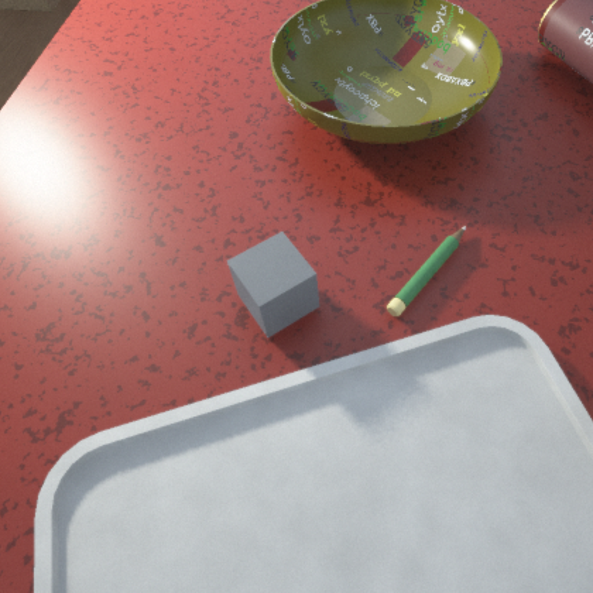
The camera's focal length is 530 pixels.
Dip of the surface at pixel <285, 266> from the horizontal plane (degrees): 0°
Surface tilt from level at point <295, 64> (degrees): 40°
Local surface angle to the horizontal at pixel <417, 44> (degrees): 29°
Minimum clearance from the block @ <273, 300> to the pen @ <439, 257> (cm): 4.2 centimeters
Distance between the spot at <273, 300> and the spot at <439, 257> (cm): 11.4 centimeters
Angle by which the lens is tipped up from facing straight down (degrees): 31°
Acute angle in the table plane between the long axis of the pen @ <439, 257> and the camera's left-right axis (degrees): 48°
